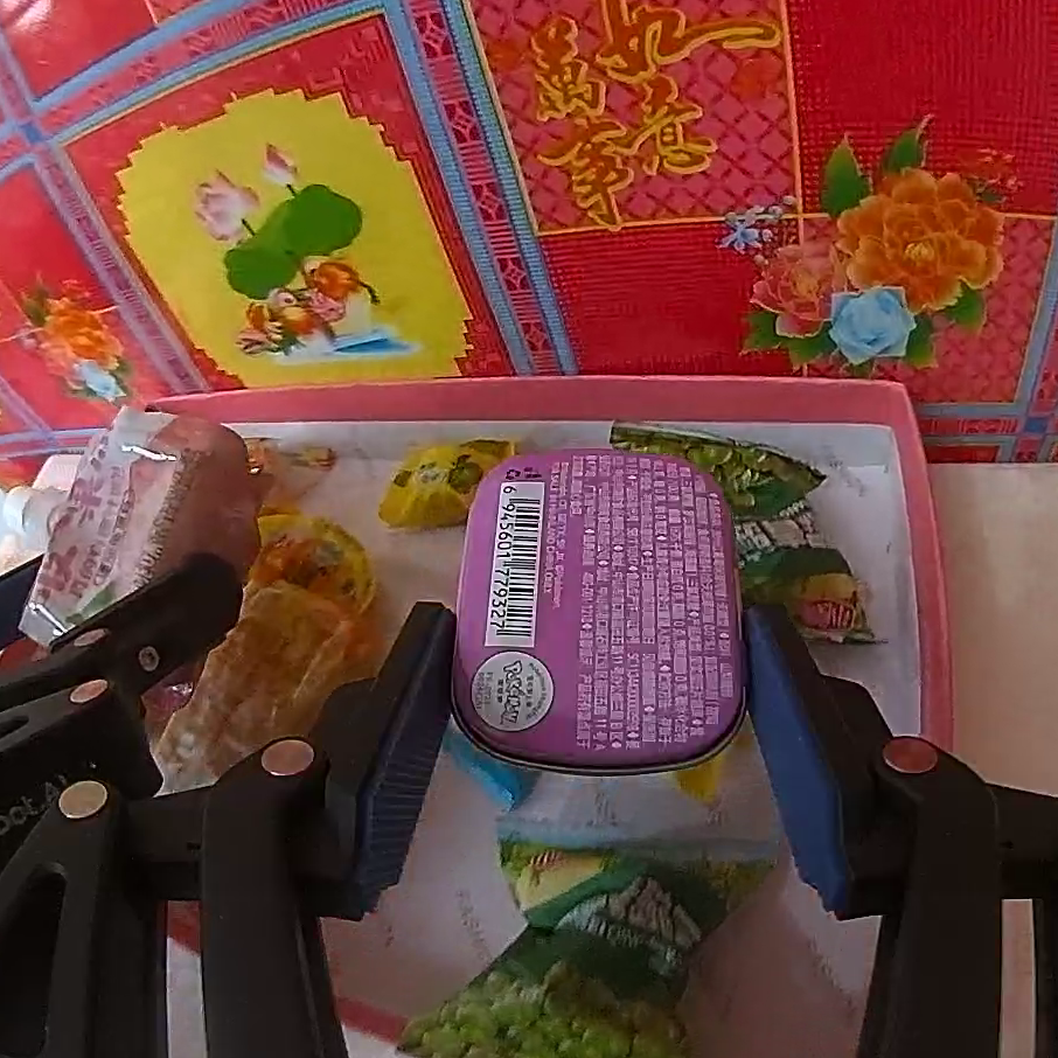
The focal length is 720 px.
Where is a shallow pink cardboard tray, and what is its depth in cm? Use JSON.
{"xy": [749, 1022], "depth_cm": 11.0}
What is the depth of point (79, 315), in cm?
22.2
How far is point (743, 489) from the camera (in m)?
0.17
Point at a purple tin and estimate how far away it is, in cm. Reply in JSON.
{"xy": [599, 653], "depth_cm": 10.8}
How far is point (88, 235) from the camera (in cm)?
19.2
